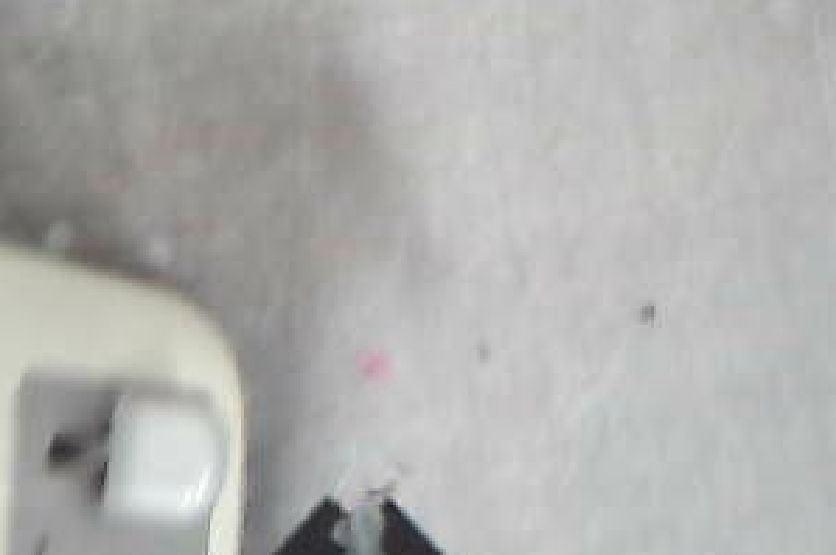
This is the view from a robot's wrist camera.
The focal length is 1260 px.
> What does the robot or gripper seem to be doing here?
Possibly moving over a surface
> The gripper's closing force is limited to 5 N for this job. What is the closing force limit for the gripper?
The gripper's closing force is limited to 5 N.
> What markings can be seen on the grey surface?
It has a small pink spot and a few tiny dark specks.
> Verify: width of the pale knob at pixel <152, 455> > 3.9cm?
No
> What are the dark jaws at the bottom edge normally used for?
Gripping and holding things
